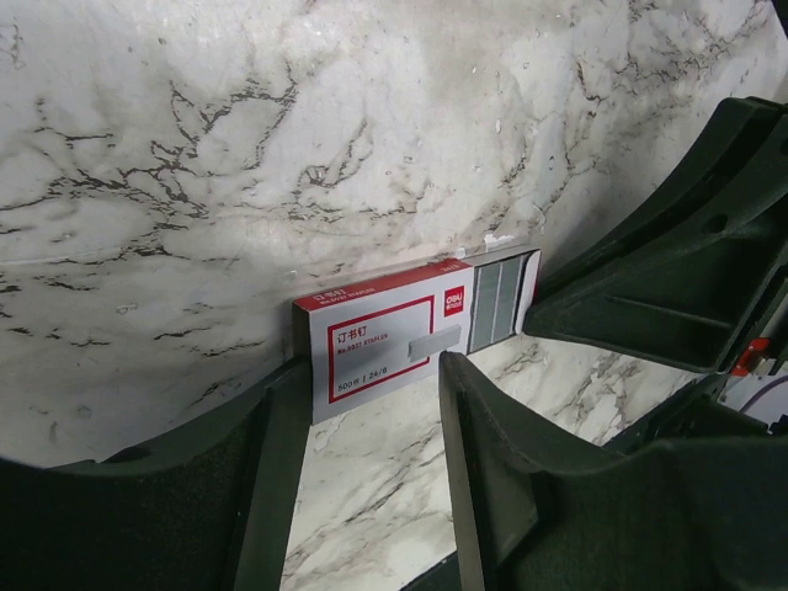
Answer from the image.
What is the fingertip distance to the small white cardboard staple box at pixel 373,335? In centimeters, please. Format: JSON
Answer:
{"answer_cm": 0.9}
